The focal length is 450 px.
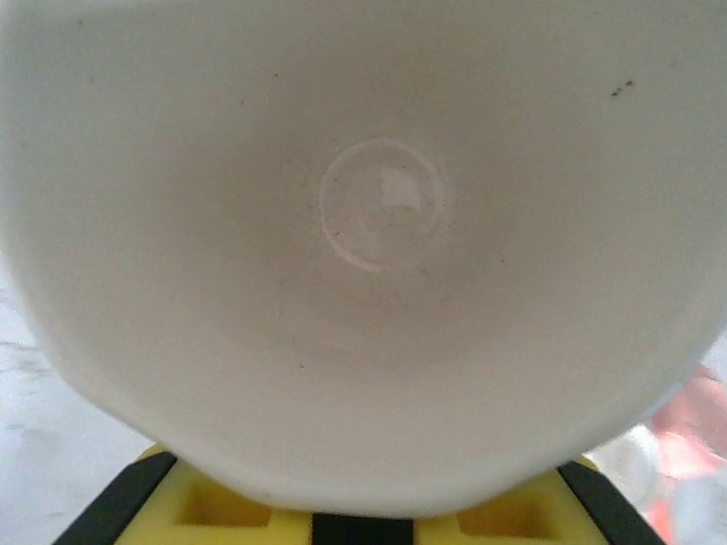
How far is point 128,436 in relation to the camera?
9.20 inches

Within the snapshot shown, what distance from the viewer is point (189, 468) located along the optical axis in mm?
60

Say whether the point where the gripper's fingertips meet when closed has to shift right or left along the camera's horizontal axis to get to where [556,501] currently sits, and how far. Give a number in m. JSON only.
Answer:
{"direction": "right", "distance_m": 0.023}

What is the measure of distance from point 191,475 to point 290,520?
17 mm

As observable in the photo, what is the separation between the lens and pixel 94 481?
222mm

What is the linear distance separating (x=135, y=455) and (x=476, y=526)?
0.762 ft

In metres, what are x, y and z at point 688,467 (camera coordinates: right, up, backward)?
(0.192, -0.116, -0.259)

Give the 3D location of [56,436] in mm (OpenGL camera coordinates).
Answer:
(-153, -83, -221)

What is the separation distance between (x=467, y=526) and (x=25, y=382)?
0.815ft

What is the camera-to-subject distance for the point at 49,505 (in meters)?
0.213

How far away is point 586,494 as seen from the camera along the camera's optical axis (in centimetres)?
5.6

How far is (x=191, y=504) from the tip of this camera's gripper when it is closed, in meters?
0.047

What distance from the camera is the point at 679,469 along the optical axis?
0.262 metres

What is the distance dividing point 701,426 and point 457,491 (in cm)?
28.8

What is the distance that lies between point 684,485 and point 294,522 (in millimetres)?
490

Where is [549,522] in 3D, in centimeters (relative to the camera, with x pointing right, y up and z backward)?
(2.2, -2.9, -5.1)

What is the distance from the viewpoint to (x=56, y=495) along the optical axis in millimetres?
215

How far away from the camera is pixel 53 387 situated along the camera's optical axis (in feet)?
0.739

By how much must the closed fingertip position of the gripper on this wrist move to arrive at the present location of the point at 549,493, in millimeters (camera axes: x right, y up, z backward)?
(23, 2, 39)

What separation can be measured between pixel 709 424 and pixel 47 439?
0.362m

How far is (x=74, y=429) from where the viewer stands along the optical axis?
22.4cm
